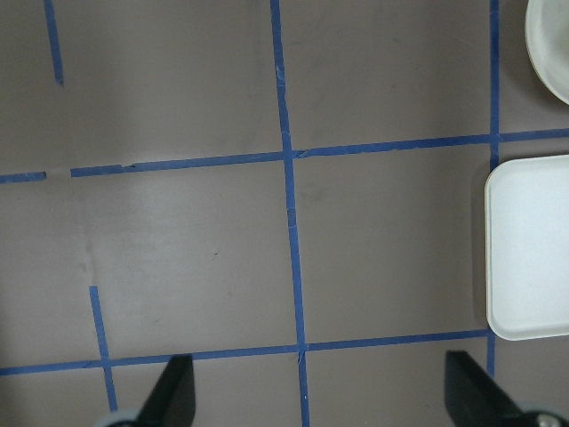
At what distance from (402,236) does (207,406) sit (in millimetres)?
326

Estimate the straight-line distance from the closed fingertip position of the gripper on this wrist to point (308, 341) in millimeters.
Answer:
367

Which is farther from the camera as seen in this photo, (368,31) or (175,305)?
(175,305)

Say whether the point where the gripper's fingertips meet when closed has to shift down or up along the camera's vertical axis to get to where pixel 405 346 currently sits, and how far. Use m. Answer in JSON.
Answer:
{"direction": "down", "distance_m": 0.107}

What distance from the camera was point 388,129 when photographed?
468 mm

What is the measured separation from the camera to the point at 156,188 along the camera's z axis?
476mm

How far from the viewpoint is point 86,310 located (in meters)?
0.497

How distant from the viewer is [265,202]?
1.578ft

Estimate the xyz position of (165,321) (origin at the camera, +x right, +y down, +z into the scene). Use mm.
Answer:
(-146, 130, 502)

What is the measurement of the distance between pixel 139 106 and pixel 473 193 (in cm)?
39.5

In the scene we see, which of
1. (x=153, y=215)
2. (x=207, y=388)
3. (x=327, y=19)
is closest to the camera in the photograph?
(x=327, y=19)

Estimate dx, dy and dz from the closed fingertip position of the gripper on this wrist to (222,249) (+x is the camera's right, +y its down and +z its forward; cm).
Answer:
(-8.7, -1.7, 33.0)

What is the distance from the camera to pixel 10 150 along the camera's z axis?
1.530ft

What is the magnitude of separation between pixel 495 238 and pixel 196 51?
406mm

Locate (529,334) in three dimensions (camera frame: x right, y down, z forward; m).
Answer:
(0.303, 0.149, 0.510)

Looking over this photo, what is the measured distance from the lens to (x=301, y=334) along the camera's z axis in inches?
20.14

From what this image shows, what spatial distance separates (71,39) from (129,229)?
0.712ft

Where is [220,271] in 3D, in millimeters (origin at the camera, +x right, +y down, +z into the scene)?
(-79, 68, 495)

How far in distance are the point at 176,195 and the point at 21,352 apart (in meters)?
0.277

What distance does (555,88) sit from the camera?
1.451 feet

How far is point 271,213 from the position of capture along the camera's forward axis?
484 millimetres

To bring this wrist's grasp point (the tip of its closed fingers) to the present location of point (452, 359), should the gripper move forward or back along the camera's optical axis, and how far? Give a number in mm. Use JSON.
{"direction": "back", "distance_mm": 21}

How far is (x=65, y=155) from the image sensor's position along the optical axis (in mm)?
467

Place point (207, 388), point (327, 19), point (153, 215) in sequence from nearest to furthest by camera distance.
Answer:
point (327, 19), point (153, 215), point (207, 388)

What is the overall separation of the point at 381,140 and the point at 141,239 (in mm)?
301

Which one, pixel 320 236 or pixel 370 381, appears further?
pixel 370 381
